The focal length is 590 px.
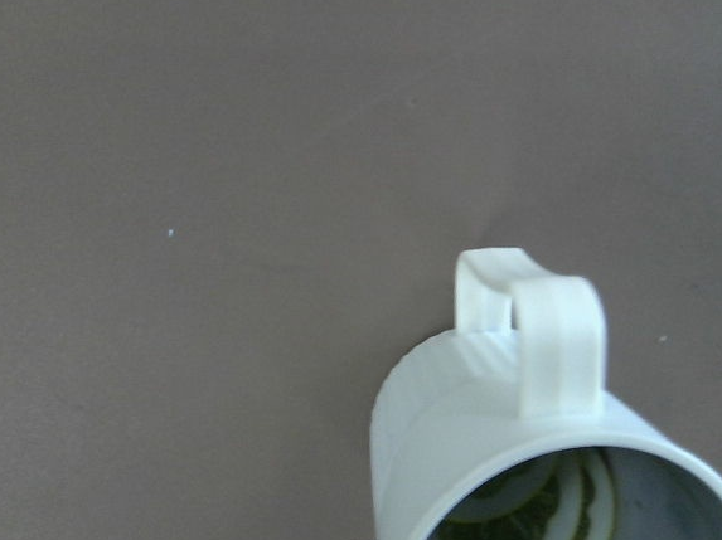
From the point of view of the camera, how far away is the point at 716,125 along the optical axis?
196 millimetres

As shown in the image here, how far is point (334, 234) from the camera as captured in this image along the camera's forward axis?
0.20 metres

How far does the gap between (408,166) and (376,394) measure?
81mm

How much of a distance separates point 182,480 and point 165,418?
24mm

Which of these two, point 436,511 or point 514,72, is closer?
point 436,511

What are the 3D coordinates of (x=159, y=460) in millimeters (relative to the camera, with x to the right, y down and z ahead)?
(-72, 68, 210)

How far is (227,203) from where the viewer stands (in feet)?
0.64

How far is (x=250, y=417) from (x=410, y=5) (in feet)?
0.49

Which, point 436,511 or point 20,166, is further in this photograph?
point 20,166

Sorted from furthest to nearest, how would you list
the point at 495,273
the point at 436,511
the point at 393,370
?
1. the point at 393,370
2. the point at 495,273
3. the point at 436,511

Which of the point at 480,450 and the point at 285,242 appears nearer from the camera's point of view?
the point at 480,450

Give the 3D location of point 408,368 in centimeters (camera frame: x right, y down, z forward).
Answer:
(1.6, 3.2, 19.2)

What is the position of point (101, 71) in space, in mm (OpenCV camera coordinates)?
(-82, -63, 187)

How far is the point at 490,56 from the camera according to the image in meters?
0.19

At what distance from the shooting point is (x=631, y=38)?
19.0 centimetres

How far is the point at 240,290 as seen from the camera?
20.0cm

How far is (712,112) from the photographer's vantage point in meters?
0.20

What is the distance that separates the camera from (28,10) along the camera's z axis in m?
0.18

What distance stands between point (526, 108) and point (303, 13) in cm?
7.8

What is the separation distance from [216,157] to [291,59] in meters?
0.04

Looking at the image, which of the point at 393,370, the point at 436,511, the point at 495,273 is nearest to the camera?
the point at 436,511

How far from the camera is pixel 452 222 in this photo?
7.81 inches

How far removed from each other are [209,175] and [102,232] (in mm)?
40
